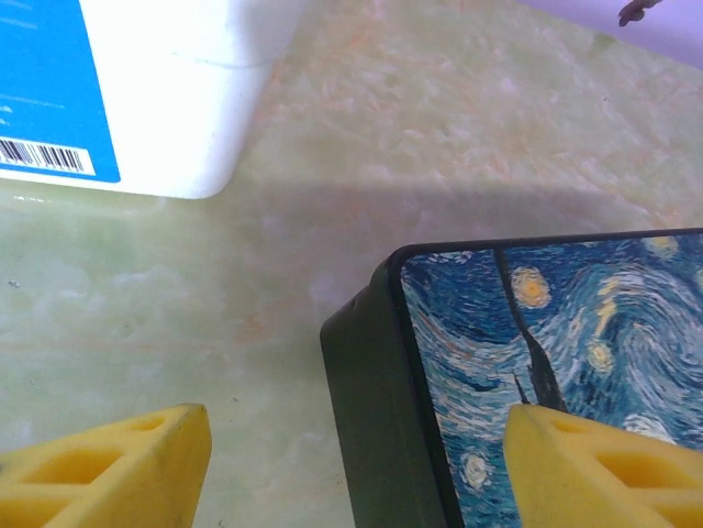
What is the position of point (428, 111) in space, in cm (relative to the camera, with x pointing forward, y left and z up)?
(30.8, -5.5, 10.9)

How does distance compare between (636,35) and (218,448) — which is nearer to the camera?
(218,448)

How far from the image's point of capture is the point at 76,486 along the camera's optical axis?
5.8 cm

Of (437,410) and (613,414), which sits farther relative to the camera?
(613,414)

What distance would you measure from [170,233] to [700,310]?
248mm

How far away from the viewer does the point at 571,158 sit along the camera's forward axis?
0.348m

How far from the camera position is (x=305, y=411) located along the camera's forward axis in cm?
20.0

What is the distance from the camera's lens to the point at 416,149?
0.949 ft

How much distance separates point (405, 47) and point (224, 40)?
0.242 meters

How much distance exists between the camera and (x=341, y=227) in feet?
0.803

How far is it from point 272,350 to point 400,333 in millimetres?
88

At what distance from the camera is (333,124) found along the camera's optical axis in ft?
0.890

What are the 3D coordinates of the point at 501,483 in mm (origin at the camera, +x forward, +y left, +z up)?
(129, -45, -66)

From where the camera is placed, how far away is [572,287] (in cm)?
17.0

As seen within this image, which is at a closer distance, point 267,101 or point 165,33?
point 165,33

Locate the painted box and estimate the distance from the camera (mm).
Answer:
(548, 330), 158 mm

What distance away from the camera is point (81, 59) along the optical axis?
125 mm
